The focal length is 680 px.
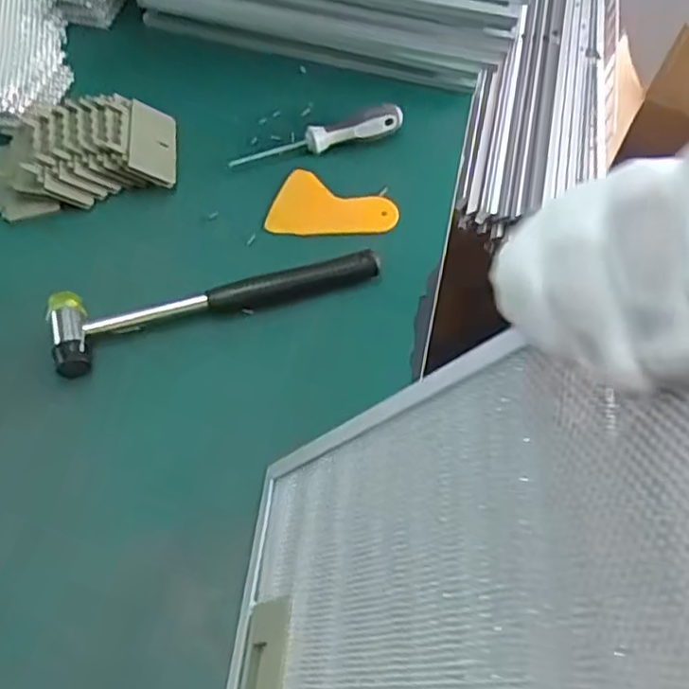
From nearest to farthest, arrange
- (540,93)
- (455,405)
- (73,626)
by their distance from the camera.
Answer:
(455,405), (73,626), (540,93)

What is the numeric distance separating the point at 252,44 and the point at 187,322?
1.027ft

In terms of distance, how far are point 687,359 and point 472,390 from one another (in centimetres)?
11.0

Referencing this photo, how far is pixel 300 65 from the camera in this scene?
25.80 inches

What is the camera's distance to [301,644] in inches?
13.37

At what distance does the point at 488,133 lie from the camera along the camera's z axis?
2.342 feet

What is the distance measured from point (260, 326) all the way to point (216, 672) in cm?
24.1

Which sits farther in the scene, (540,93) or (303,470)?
(540,93)

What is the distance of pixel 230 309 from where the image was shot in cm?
50.7

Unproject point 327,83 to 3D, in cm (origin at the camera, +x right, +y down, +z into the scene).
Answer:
(-1.6, -25.1, 65.1)

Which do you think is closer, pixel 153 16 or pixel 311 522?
pixel 311 522

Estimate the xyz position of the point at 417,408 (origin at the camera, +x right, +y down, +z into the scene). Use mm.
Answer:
(35, 30, 321)

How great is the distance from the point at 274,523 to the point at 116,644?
127mm

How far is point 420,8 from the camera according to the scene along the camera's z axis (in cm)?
57.9

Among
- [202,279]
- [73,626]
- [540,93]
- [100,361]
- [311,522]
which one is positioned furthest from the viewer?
[540,93]

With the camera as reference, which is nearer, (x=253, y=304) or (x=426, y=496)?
(x=426, y=496)

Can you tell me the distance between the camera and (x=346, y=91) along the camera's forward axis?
64.5cm

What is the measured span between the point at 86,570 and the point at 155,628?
58 mm

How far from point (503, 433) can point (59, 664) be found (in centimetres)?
31.5

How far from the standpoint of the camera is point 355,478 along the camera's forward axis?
350mm

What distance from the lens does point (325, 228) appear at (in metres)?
0.551

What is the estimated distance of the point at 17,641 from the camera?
411 millimetres

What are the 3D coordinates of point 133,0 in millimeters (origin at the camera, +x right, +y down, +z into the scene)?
(-206, -336, 661)
